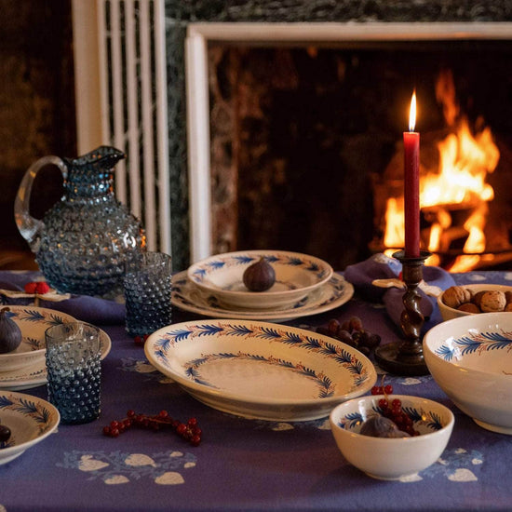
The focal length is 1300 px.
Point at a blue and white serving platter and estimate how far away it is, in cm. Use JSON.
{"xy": [260, 368], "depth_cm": 180.5}
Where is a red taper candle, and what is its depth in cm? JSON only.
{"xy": [412, 186], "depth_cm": 175.7}
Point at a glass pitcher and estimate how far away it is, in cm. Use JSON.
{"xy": [81, 226], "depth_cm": 212.5}
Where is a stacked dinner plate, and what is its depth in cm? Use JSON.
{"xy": [269, 304], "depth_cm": 205.4}
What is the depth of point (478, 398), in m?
1.586
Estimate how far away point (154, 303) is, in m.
1.976
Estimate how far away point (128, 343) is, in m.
1.955
